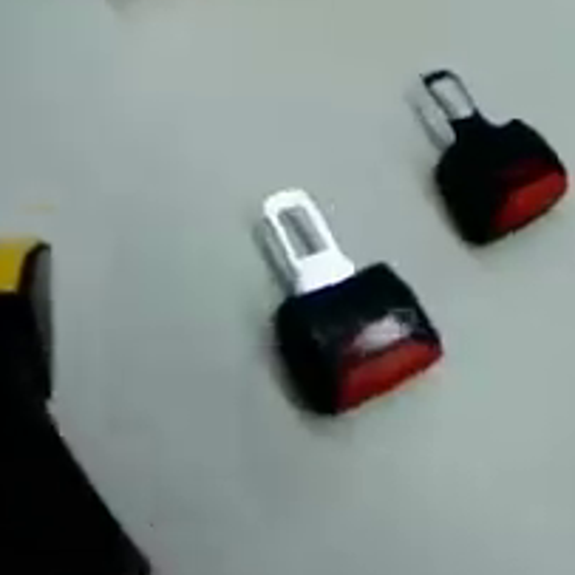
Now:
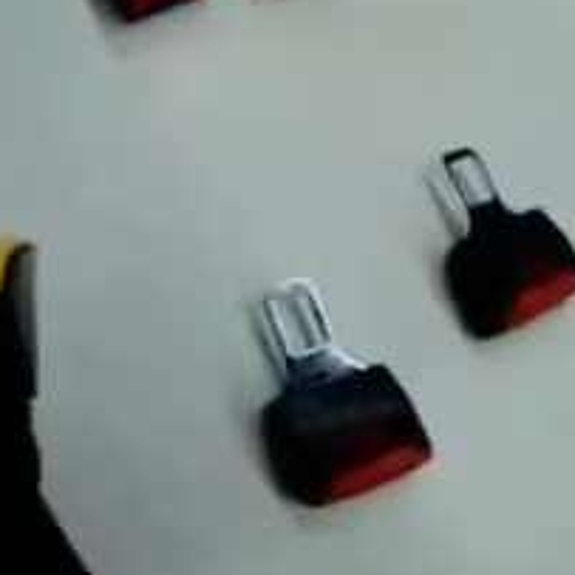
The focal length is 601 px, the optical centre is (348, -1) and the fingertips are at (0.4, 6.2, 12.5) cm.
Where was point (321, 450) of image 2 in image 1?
[333, 358]
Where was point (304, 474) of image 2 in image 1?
[318, 382]
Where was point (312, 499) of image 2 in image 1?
[327, 408]
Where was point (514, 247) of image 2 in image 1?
[498, 157]
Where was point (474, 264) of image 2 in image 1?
[461, 174]
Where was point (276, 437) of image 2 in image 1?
[288, 343]
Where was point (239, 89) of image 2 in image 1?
[227, 29]
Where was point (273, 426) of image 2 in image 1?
[284, 332]
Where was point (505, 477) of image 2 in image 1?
[516, 375]
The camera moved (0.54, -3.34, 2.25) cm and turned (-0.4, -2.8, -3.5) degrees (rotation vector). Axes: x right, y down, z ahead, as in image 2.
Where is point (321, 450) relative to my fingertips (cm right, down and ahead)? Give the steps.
Same point in image 1: (333, 358)
Lens distortion: too large to triangulate
Estimated depth ≈ 15.6 cm
Right of the camera ≈ -0.9 cm
Down from the camera ≈ 14.8 cm
From the fingertips = (right, down, depth) - fingertips = (-0.9, 14.8, 15.6) - (0.4, 6.2, 12.5) = (-1.3, 8.6, 3.1) cm
Between the fingers? no
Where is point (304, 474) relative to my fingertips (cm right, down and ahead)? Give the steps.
Same point in image 1: (318, 382)
Lens distortion: too large to triangulate
Estimated depth ≈ 15.3 cm
Right of the camera ≈ -1.5 cm
Down from the camera ≈ 15.8 cm
From the fingertips = (right, down, depth) - fingertips = (-1.5, 15.8, 15.3) - (0.4, 6.2, 12.5) = (-1.9, 9.6, 2.8) cm
Between the fingers? no
